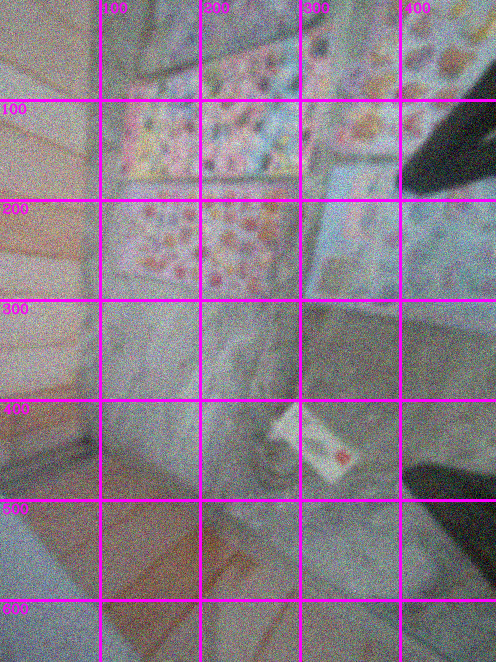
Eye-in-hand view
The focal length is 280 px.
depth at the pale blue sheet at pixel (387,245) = 178 millimetres
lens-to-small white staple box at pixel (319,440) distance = 200 millimetres
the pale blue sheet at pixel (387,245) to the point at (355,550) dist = 222 millimetres
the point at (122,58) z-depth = 300 millimetres
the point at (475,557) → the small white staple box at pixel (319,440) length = 139 millimetres
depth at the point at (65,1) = 324 millimetres
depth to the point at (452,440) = 169 millimetres
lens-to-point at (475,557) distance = 64 millimetres
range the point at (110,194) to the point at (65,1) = 228 millimetres
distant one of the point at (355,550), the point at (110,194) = The point at (110,194)
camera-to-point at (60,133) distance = 345 millimetres
